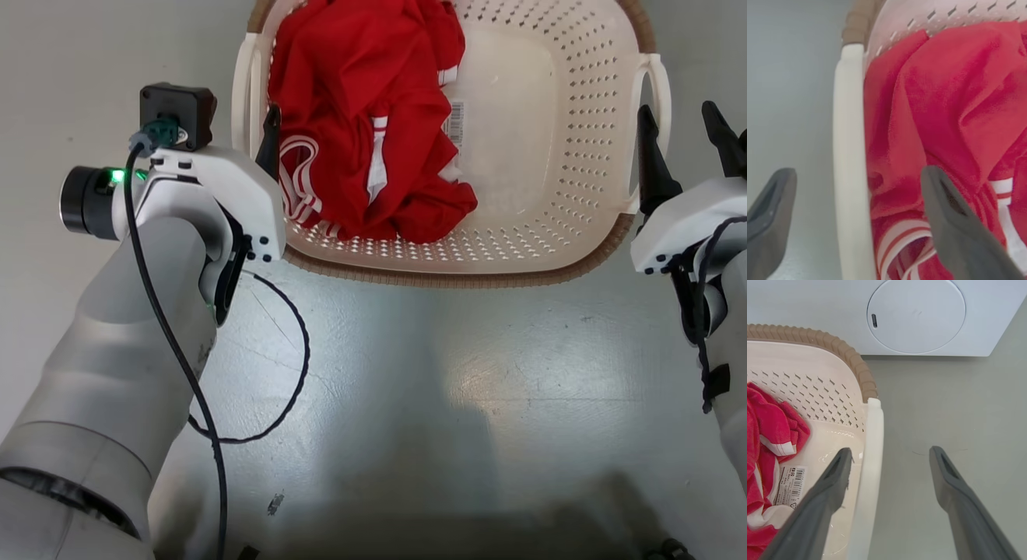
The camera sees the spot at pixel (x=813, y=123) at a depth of 10.0 inches.
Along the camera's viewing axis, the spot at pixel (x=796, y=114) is 9.9 inches out.
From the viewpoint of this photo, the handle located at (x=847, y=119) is 4.3 inches away.
